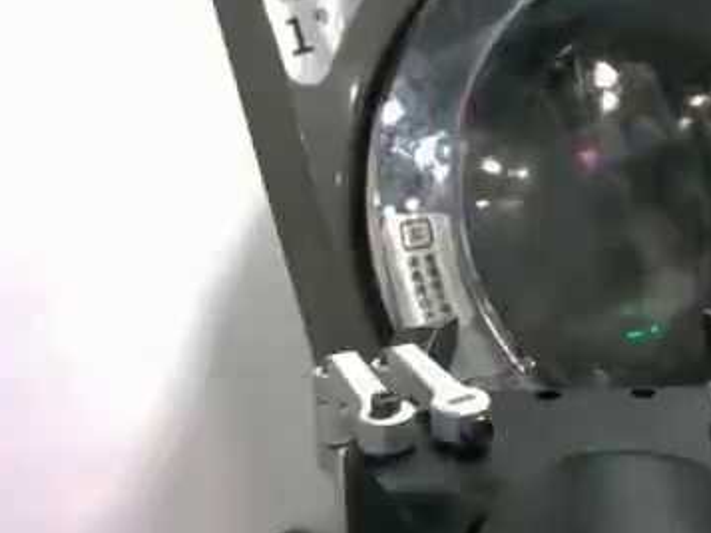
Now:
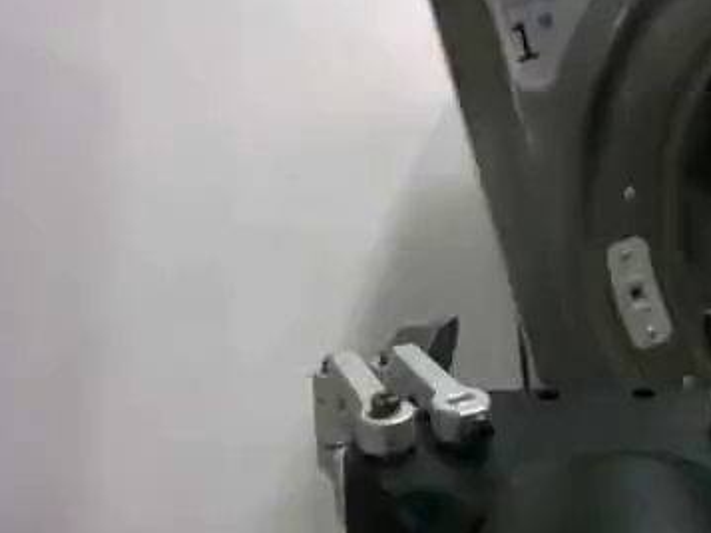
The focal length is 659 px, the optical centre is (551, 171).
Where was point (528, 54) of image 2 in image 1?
[302, 48]
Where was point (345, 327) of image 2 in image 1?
[191, 326]
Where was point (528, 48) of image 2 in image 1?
[302, 42]
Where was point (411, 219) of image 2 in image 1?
[264, 214]
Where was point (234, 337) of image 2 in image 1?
[65, 339]
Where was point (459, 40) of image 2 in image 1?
[237, 33]
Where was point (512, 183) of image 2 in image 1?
[288, 176]
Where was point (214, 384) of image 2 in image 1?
[41, 391]
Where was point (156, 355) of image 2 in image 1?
out of view
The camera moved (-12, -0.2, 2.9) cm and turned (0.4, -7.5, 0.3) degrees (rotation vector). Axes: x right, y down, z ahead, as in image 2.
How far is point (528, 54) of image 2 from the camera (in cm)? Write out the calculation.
Same point in image 1: (302, 48)
Lens distortion: small
Without the rotation = (302, 48) rotated by (-0.4, 7.5, -0.3) degrees = (396, 59)
Parallax in x = 396 - 528 = -132 px
Pixels from centre = 396 - 551 = -155 px
Depth = (focal length * move right - pixels from centre * move ahead) / parallax = (659 * (-12) - (-155) * 2.9) / (-132) = (-7908 - (-449.5)) / (-132) = -7458.5 / (-132) = 56.5 cm
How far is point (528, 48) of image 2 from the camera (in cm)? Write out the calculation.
Same point in image 1: (302, 42)
Lens distortion: small
Without the rotation = (302, 42) rotated by (-0.4, 7.5, -0.3) degrees = (396, 53)
Parallax in x = 396 - 528 = -132 px
Pixels from centre = 396 - 551 = -155 px
Depth = (focal length * move right - pixels from centre * move ahead) / parallax = (659 * (-12) - (-155) * 2.9) / (-132) = (-7908 - (-449.5)) / (-132) = -7458.5 / (-132) = 56.5 cm
